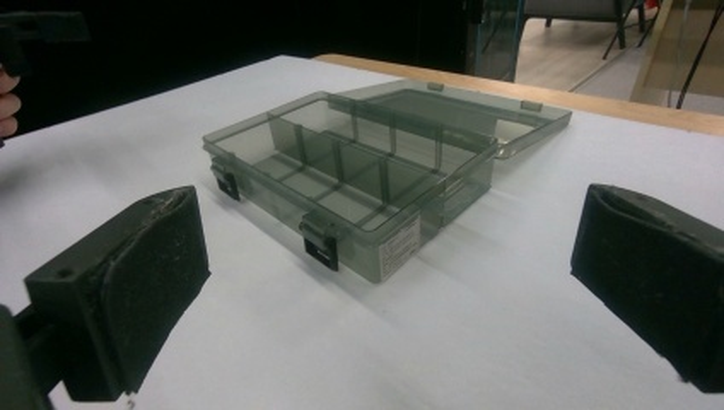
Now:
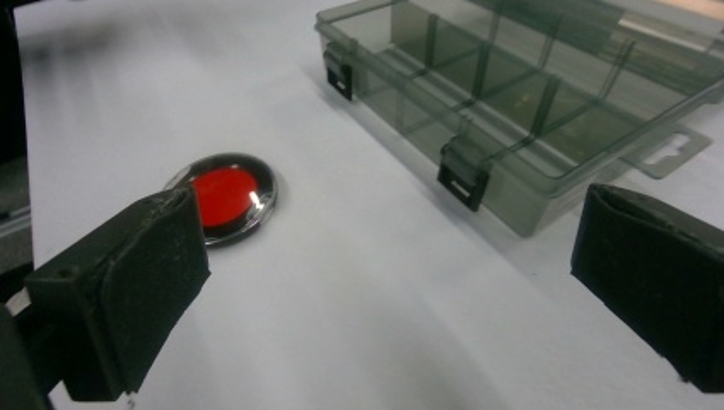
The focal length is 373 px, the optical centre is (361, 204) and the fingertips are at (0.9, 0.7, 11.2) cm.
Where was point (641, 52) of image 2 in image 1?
[448, 129]
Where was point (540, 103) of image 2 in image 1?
[380, 180]
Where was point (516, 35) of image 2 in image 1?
[375, 129]
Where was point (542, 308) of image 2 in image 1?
[390, 337]
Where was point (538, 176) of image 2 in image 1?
[361, 232]
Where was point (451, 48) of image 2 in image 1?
[318, 148]
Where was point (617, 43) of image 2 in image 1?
[432, 126]
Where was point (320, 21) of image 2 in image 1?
[206, 142]
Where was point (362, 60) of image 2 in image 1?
[239, 168]
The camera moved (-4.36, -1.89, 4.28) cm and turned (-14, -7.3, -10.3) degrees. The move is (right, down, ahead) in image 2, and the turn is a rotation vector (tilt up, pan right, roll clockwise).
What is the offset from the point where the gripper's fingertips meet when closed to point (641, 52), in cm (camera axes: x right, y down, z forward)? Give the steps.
In image 1: (448, 129)
Lens distortion: small
Without the rotation = (448, 129) rotated by (14, 7.3, 10.3) degrees = (532, 46)
Disparity in x = 532 - 641 = -109 px
Pixels from centre = 532 - 361 = 171 px
Depth = (focal length * move right - pixels from centre * move ahead) / disparity = (373 * (-4.36) - 171 * 4.28) / (-109) = (-1626.28 - 731.88) / (-109) = -2358.16 / (-109) = 21.6 cm
Right of the camera ~ 16.4 cm
Down from the camera ~ -9.0 cm
Offset = (right, down, depth) - fingertips = (16.4, -9.0, 21.6) - (0.9, 0.7, 11.2) = (15.5, -9.7, 10.4) cm
Is that point where the fingertips would close? no
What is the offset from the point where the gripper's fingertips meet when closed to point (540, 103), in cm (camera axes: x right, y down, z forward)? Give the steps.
In image 1: (380, 180)
Lens distortion: small
Without the rotation = (380, 180) rotated by (14, 7.3, 10.3) degrees = (443, 93)
Disparity in x = 443 - 540 = -97 px
Pixels from centre = 443 - 361 = 82 px
Depth = (focal length * move right - pixels from centre * move ahead) / disparity = (373 * (-4.36) - 82 * 4.28) / (-97) = (-1626.28 - 350.96) / (-97) = -1977.24 / (-97) = 20.4 cm
Right of the camera = (x - centre x) * depth / focal length = (540 - 361) * 20.4 / 373 = 9.8 cm
Down from the camera = (y - centre y) * depth / focal length = (103 - 204) * 20.4 / 373 = -5.5 cm
Offset = (right, down, depth) - fingertips = (9.8, -5.5, 20.4) - (0.9, 0.7, 11.2) = (8.9, -6.2, 9.2) cm
Is that point where the fingertips would close? no
